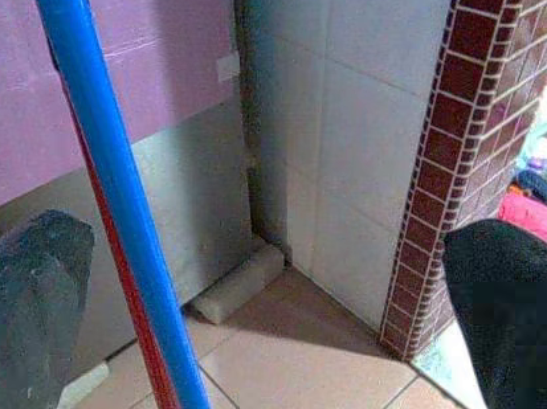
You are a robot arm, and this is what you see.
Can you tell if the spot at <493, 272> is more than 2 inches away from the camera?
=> yes
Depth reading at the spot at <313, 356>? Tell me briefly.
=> Maybe 39.9 inches.
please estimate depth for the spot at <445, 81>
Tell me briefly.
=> Looks like 26.4 inches.
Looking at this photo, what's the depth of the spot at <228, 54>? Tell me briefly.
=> Roughly 30.7 inches.
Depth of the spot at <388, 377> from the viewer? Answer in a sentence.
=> I'd estimate 38.7 inches.
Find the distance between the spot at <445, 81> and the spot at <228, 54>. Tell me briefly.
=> Approximately 11.9 inches.
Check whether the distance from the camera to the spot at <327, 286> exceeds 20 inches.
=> yes
